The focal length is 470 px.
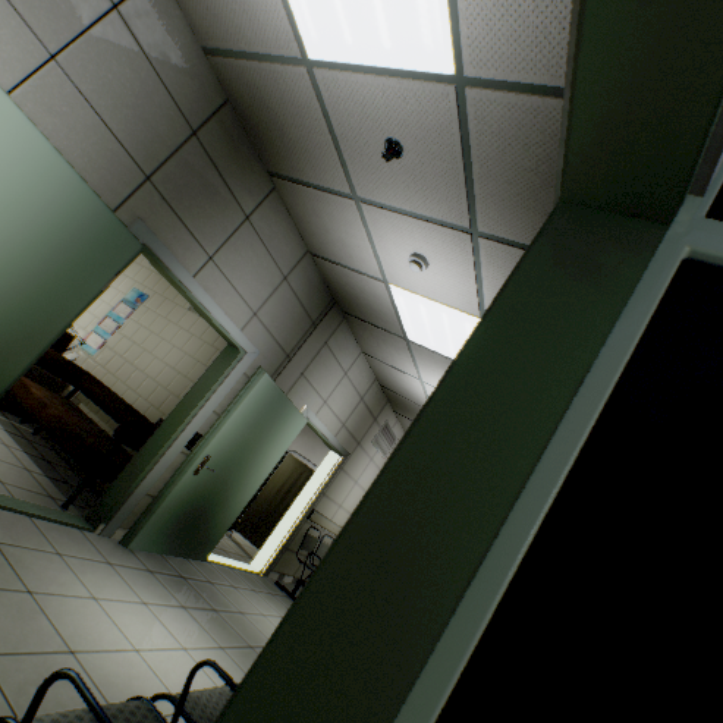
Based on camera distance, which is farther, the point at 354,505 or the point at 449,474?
the point at 354,505

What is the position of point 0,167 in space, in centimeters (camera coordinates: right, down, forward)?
(-188, -101, 248)

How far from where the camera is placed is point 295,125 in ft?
10.8

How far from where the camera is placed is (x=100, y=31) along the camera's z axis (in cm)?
276

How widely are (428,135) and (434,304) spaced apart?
174 centimetres

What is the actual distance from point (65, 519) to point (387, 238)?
3525mm

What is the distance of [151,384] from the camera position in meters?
5.82

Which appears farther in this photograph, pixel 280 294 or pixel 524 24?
pixel 280 294

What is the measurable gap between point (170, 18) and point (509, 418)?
3.53 metres

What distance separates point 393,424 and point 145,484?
4923 millimetres

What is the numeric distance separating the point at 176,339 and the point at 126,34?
377 centimetres

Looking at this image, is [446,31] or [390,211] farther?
[390,211]

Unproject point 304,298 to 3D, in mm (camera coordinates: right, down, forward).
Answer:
(-619, -679, 5139)

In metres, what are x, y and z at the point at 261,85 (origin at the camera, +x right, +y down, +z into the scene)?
(-0.66, -1.83, 3.17)

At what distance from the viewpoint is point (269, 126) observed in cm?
350

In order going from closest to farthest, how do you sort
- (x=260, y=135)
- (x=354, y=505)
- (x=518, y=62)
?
(x=518, y=62)
(x=260, y=135)
(x=354, y=505)

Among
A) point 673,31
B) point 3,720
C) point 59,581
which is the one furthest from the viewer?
point 59,581

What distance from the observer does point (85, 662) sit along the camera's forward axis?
2.42 meters

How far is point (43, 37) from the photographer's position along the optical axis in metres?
2.57

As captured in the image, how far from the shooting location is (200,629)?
12.1 feet

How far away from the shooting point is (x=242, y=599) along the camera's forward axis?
517 centimetres

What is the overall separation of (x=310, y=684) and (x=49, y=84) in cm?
331

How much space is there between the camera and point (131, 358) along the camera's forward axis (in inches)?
242
